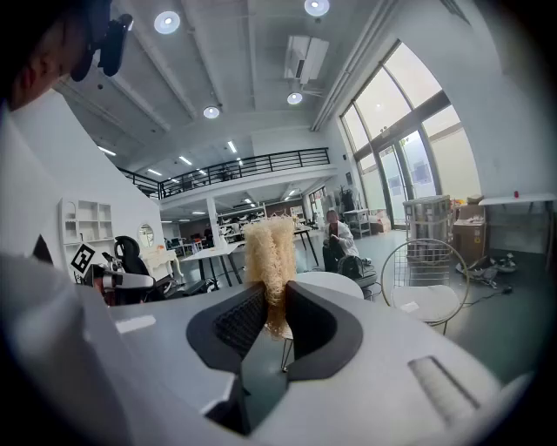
Which is closer: the point at (163, 183), the point at (169, 280)? Answer in JSON.
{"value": "point at (169, 280)"}

Measure how far the point at (169, 280) and the point at (340, 259) are from each other. Give it in metres. Answer in JSON.
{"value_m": 3.26}

For this image, is the camera closer to the point at (280, 106) or not, when compared with the point at (239, 98)? Answer in JSON.
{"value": false}

What's the straight distance from the point at (194, 192) over to the point at (322, 260)? Give it in metres. Answer in JSON.
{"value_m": 4.49}

